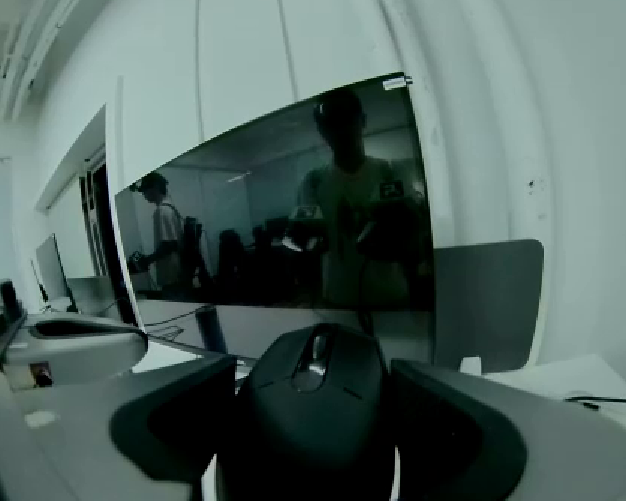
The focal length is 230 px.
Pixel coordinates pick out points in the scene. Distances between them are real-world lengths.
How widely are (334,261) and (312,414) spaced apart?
7.43 inches

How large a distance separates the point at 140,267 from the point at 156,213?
150mm

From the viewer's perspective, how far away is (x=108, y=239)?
46.95 inches

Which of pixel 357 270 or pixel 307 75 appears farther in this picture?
pixel 307 75

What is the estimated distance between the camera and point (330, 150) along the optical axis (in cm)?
23.3

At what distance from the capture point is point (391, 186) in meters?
0.218

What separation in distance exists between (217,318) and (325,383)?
0.315 metres

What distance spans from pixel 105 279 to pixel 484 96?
50.97 inches

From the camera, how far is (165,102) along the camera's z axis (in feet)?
1.957

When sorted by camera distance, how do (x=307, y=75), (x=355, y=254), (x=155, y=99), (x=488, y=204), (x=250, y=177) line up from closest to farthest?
(x=355, y=254)
(x=250, y=177)
(x=488, y=204)
(x=307, y=75)
(x=155, y=99)

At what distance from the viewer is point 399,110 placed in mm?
199

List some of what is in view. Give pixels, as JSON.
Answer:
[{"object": "black computer mouse", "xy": [309, 456]}]

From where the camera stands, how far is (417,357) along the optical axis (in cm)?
24.3

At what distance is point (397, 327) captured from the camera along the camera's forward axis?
9.64 inches

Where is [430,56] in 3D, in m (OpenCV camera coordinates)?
(0.231, -0.381, 0.333)

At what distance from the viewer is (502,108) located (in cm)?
27.8

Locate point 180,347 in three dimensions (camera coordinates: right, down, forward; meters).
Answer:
(-0.281, 0.206, 0.419)

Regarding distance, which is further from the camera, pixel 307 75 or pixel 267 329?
pixel 307 75
